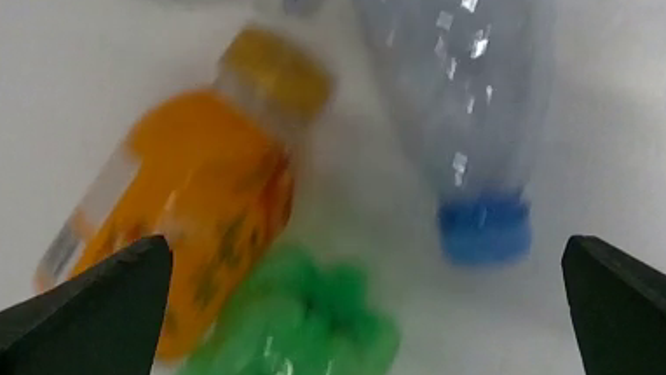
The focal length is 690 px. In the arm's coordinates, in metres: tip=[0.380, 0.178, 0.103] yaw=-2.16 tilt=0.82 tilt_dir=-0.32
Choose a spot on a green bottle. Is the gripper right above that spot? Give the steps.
Green bottle: at (297, 354)
Spot straight below the gripper: (437, 198)
Error right in the picture ≈ -0.042 m
Error up in the picture ≈ -0.050 m
Picture right, in the arm's axes = (cos(yaw), sin(yaw)) = (cos(-2.16), sin(-2.16)) = (-0.556, -0.831)
Picture up, in the arm's axes = (-sin(yaw), cos(yaw)) = (0.831, -0.556)
Move = error right × picture right + error up × picture up = -0.042 × (-0.556, -0.831) + (-0.050) × (0.831, -0.556) = (-0.018, 0.063) m
Target = tip + move = (0.380, 0.178) + (-0.018, 0.063) = (0.362, 0.241) m
Distance to move = √((-0.018)² + 0.063²) = 0.066 m
Lined up (within 0.02 m)? 0.066 ≥ 0.02, so no
